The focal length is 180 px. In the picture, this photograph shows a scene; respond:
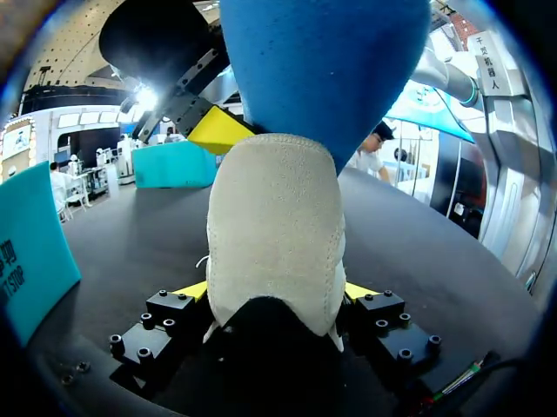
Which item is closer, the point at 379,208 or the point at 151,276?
the point at 151,276

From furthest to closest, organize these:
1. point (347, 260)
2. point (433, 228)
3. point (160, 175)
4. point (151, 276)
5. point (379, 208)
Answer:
1. point (160, 175)
2. point (379, 208)
3. point (433, 228)
4. point (347, 260)
5. point (151, 276)

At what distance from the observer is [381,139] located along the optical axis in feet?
3.319

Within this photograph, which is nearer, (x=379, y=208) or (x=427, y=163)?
(x=379, y=208)

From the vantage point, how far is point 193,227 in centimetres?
26.3

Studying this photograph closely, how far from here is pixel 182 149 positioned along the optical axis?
453 mm

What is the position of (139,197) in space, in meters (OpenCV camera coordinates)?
(-0.381, -0.042, 0.407)

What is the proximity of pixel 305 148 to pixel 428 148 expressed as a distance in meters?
3.279

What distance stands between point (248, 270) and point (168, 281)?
130 millimetres

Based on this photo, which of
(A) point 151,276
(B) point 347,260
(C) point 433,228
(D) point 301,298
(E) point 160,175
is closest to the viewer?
(D) point 301,298

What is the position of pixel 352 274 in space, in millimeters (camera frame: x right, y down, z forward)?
(78, 64, 170)

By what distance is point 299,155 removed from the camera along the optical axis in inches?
2.85

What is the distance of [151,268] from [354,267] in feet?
0.733

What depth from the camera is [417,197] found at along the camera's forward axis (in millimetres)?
1575

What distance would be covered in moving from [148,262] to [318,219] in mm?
200

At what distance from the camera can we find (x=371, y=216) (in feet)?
1.051

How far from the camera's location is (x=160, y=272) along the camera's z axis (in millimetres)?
159

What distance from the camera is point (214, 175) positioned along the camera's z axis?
0.544m

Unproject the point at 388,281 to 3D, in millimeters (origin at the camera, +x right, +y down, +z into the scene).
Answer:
(114, 71, 154)

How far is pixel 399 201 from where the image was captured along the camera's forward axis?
0.430 metres

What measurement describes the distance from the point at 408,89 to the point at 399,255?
1.590 meters

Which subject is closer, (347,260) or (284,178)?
(284,178)

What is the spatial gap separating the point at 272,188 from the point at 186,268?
0.152 metres
